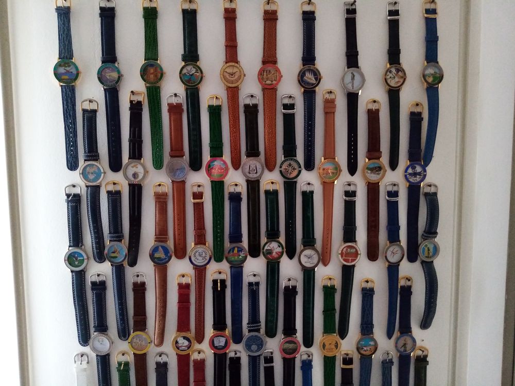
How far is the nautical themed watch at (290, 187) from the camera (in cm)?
56.6
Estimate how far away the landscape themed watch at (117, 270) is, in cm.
55.9
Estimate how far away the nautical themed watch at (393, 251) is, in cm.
58.4
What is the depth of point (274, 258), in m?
0.569
